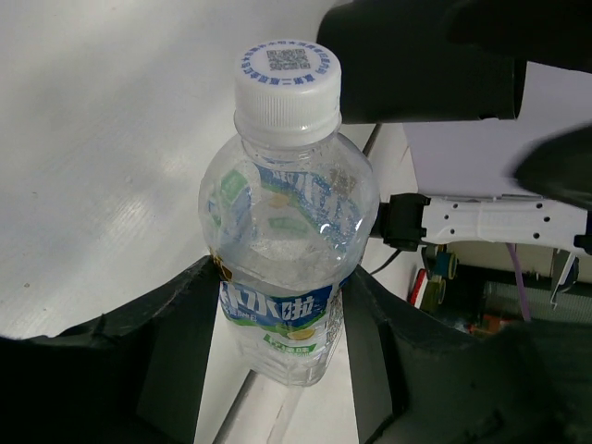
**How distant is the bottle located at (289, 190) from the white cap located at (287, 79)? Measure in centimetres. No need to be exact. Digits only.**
3

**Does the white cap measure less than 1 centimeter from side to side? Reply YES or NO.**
NO

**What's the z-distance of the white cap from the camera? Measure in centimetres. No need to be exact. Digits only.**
9

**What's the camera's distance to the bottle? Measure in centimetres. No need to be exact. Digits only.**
11

